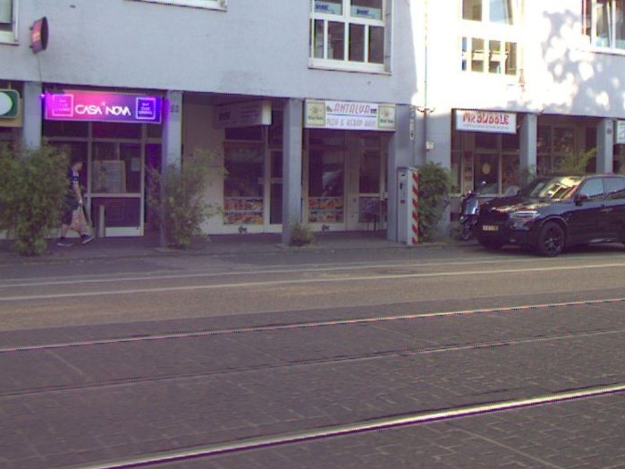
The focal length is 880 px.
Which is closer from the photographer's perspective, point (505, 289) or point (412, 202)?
point (505, 289)

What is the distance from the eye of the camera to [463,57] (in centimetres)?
2142

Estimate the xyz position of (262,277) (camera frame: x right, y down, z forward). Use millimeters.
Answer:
(-749, 593, 13048)

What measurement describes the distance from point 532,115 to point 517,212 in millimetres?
8434

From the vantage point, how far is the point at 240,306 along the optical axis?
986 centimetres

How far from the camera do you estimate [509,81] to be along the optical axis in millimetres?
22059

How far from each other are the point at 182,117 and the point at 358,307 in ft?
40.7

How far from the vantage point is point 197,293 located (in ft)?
36.5

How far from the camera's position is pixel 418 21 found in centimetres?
2038

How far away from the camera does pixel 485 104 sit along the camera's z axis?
2161 centimetres

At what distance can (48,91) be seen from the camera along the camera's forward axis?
16.2 metres

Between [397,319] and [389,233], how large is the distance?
38.9 ft

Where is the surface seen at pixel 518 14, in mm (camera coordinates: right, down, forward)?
(5178, -5335, 22095)

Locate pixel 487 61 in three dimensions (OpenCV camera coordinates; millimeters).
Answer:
(4610, -4395, 23183)

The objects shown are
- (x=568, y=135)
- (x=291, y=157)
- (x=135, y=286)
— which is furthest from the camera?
(x=568, y=135)

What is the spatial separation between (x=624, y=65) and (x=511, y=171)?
431 cm

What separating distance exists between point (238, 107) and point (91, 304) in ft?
33.5

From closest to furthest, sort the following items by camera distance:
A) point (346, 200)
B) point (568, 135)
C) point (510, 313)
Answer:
point (510, 313)
point (346, 200)
point (568, 135)

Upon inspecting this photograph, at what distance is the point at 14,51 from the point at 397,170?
8.76 m

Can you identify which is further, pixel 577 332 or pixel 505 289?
pixel 505 289

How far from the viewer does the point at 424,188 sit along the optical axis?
2017 cm

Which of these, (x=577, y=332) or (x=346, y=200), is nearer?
(x=577, y=332)

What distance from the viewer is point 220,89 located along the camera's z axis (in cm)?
1800
